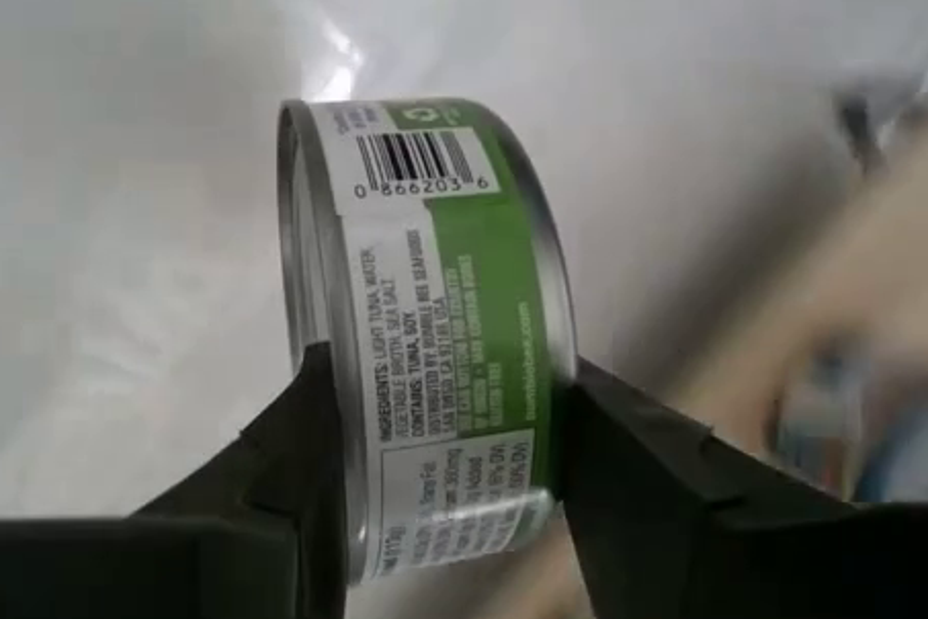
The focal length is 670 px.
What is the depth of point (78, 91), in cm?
19.7
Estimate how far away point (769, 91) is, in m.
0.280
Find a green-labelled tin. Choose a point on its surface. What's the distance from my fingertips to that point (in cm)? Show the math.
Where the fingertips would meet: at (459, 383), depth ≈ 10.9 cm
Green-labelled tin: at (435, 316), depth ≈ 9.1 cm
Forward = object depth - fingertip depth = 9.1 - 10.9 = -1.8 cm
Right of the fingertips ≈ -0.5 cm
Down from the fingertips ≈ -1.2 cm
Straight-line distance = √(forward² + right² + down²) = √((-1.8)² + (-0.5)² + (-1.2)²) = 2.2 cm
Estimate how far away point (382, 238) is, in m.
0.093
